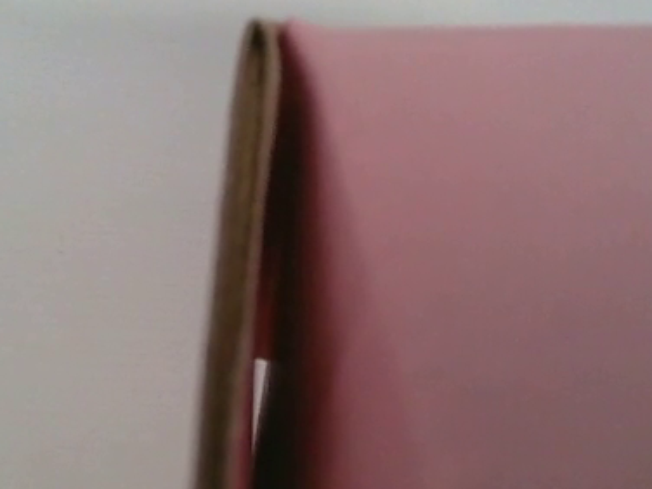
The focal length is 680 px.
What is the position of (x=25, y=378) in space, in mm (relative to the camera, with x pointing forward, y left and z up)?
(225, 105, -47)

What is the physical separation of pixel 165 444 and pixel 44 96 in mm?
149

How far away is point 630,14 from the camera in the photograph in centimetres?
42.5

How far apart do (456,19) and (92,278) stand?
0.779 feet

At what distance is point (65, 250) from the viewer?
24.9 cm

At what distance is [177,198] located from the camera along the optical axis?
274 millimetres

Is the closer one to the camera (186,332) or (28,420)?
(28,420)

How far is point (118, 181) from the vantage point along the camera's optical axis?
0.268 meters

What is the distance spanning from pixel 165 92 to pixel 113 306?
0.100 metres

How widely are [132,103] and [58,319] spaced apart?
0.100m

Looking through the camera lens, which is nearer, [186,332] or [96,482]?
[96,482]

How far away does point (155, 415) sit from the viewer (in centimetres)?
23.6

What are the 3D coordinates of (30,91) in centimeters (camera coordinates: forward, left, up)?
(27.0, 12.0, 6.2)

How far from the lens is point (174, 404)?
240 millimetres

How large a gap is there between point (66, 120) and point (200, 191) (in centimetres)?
6.1

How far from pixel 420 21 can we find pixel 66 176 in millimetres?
200

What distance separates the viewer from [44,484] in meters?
0.214

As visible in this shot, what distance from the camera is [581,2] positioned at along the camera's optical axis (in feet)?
1.358

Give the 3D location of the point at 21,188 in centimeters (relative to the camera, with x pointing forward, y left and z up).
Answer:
(25.3, 11.7, 2.2)

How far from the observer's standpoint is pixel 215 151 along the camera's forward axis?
0.290m
